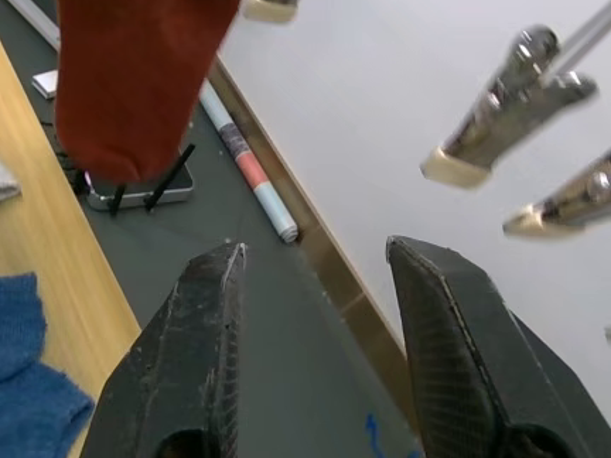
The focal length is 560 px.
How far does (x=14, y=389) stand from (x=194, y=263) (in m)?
0.210

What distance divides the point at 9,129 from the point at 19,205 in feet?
0.202

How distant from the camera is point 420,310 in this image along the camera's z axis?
0.085 metres

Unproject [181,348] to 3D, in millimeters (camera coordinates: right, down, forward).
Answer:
(-15, 15, 69)

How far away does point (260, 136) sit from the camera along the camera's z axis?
4.720 feet

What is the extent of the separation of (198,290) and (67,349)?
9.07 inches

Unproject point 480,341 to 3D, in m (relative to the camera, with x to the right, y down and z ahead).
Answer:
(0.021, 0.014, 0.069)

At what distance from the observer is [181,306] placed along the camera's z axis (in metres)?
0.075

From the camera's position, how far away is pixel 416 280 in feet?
0.286

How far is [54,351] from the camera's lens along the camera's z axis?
10.71 inches

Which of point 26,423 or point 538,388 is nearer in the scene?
point 538,388

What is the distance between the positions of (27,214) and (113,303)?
2.87 inches

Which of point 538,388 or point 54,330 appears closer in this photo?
point 538,388

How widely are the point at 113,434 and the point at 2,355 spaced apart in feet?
0.756

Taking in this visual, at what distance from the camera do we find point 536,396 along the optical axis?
0.063 m

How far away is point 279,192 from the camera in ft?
4.714

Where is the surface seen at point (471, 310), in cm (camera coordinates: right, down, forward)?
(2.1, 1.0, 7.3)

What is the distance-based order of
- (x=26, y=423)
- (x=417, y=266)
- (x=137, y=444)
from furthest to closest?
(x=26, y=423) → (x=417, y=266) → (x=137, y=444)

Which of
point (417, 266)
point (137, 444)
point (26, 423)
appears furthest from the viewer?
point (26, 423)

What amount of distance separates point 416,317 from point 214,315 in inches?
1.28

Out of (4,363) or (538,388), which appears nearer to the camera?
(538,388)

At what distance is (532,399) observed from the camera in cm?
6.3

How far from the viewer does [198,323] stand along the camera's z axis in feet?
0.236
